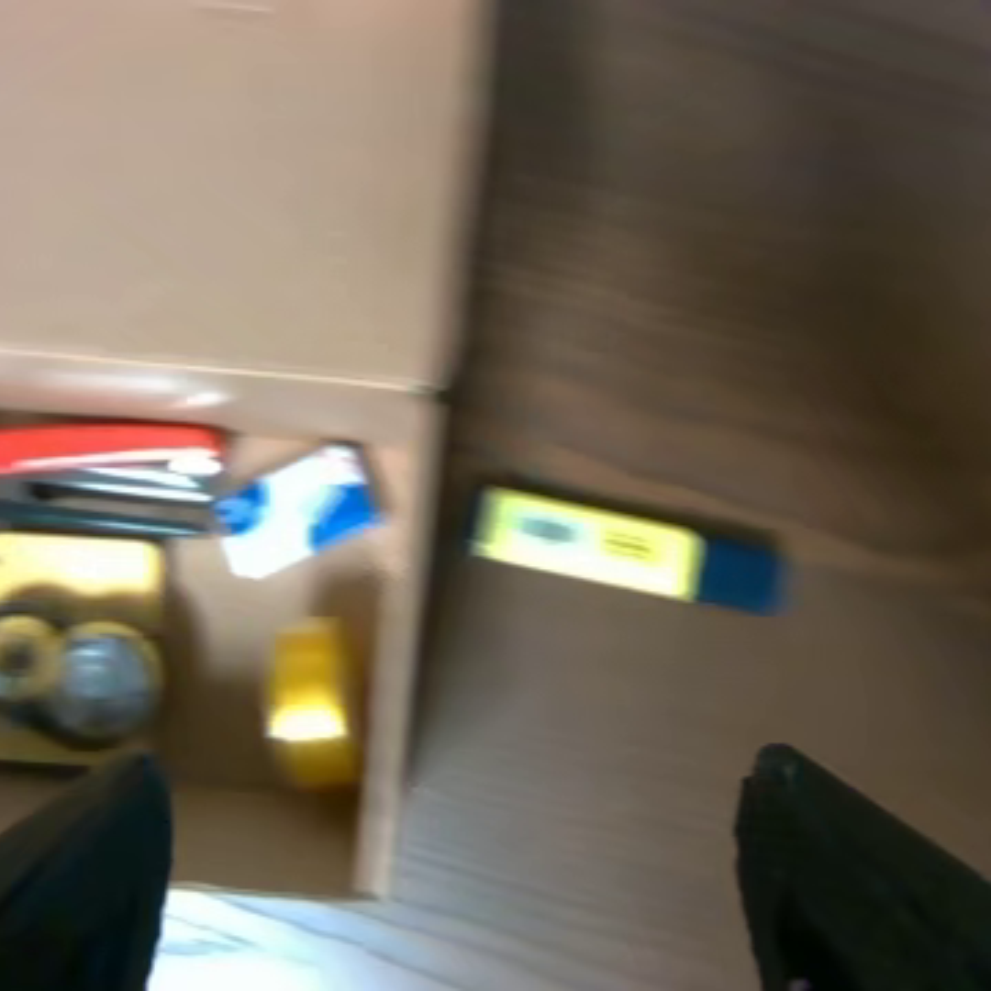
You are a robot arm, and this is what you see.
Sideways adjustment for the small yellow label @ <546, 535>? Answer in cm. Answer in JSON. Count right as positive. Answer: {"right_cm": 3.6}
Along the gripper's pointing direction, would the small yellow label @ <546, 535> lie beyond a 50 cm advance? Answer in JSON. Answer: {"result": false}
